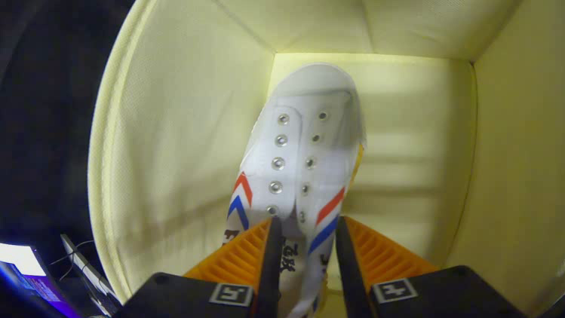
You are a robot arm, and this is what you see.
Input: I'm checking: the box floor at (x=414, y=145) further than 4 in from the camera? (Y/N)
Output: Y
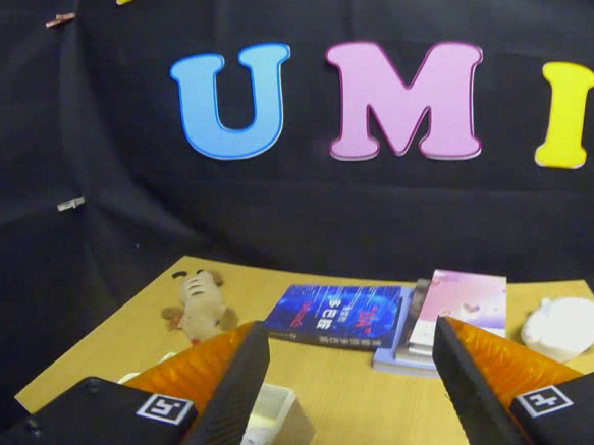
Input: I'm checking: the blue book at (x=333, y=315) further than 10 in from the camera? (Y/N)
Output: Y
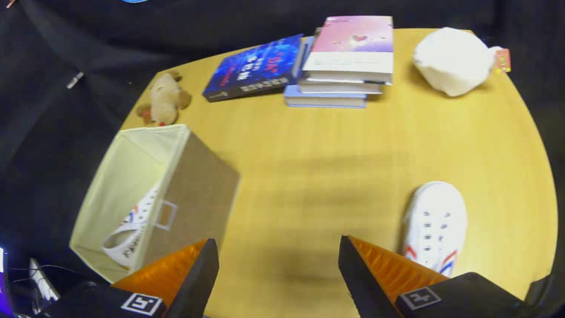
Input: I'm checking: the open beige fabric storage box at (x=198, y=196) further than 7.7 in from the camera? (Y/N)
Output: Y
